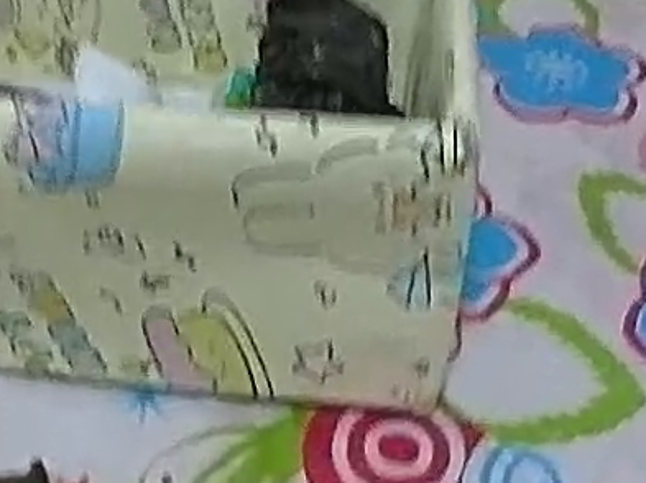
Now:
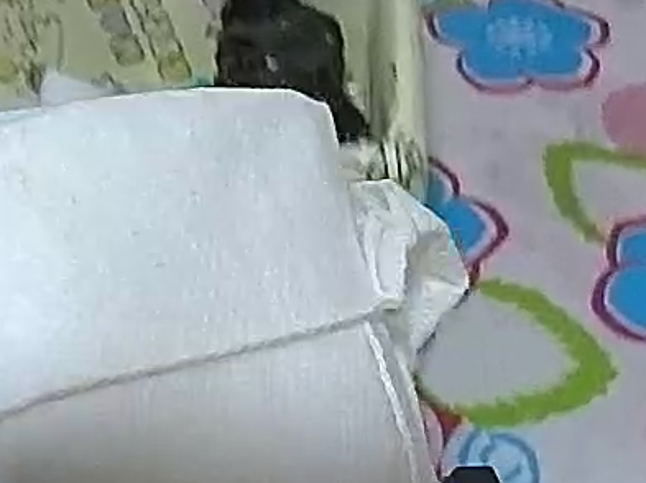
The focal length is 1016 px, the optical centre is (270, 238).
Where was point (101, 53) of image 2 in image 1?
[137, 36]
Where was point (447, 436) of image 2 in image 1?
[470, 450]
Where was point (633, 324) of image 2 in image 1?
out of view
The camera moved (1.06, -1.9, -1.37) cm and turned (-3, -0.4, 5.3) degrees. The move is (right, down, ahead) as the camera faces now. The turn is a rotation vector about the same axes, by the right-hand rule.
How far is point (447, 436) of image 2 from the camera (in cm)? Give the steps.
Same point in image 1: (470, 450)
Lens distortion: too large to triangulate
Estimated depth ≈ 29.7 cm
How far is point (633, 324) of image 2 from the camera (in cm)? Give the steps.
Same point in image 1: out of view, so can't triangulate
Estimated depth ≈ 32.3 cm
